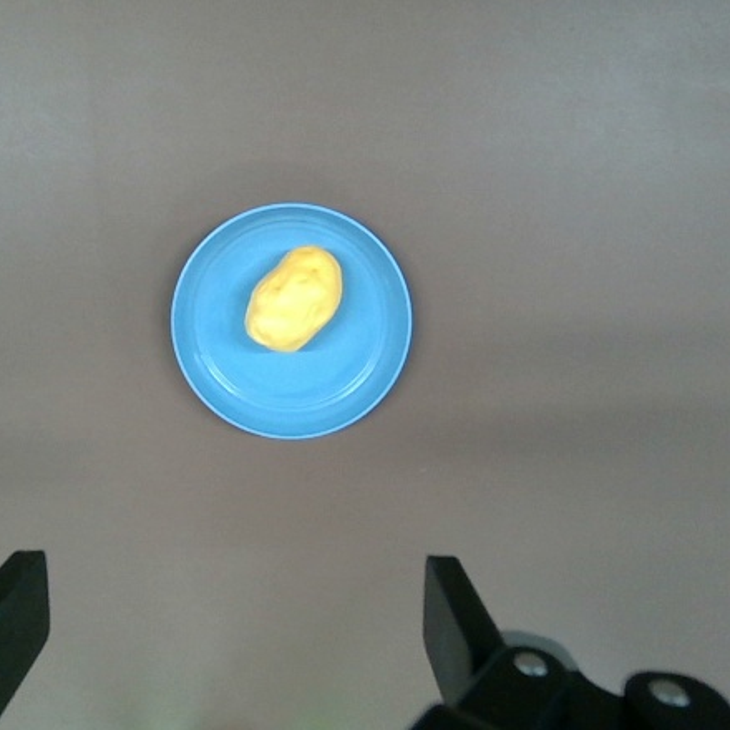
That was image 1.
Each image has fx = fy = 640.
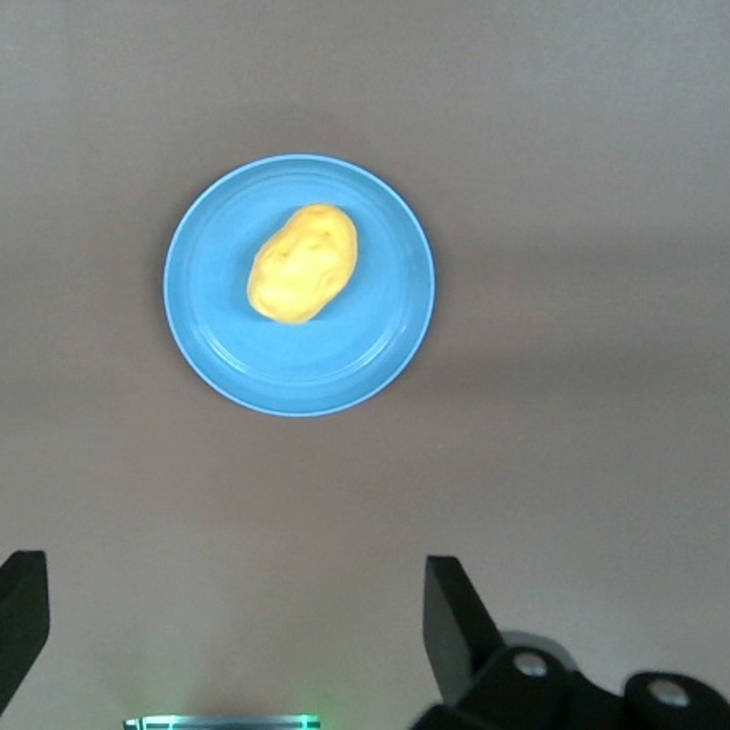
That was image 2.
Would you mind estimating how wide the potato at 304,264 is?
About 2.3 in across.

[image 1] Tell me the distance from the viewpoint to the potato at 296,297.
It's roughly 19.8 in from the lens.

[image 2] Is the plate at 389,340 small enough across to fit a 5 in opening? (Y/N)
N

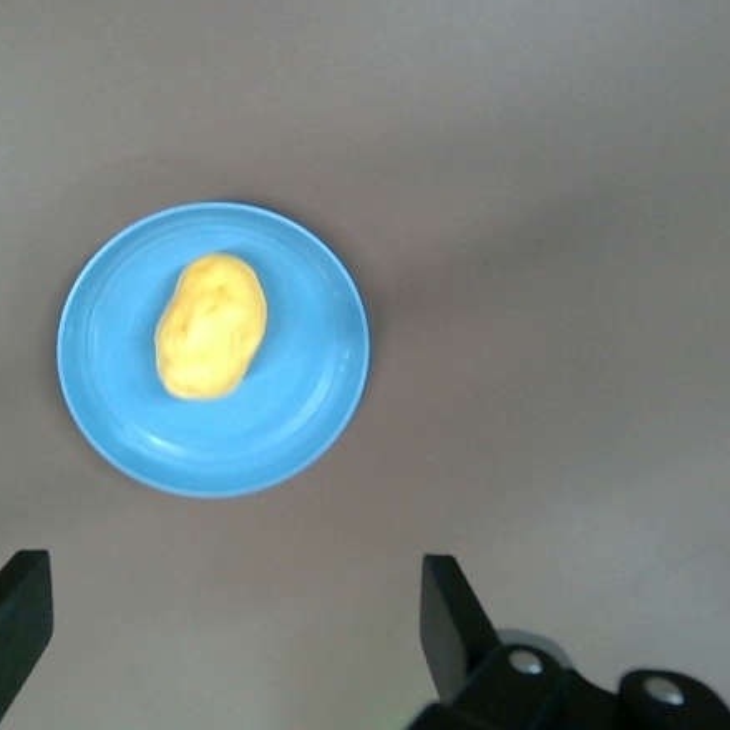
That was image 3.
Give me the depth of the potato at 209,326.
The camera is 15.0 in from the potato at 209,326.

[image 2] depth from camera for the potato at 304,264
About 17.4 in from the camera.

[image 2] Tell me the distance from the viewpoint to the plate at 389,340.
It's 19.7 in away.

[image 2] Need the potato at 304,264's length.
3.6 in.

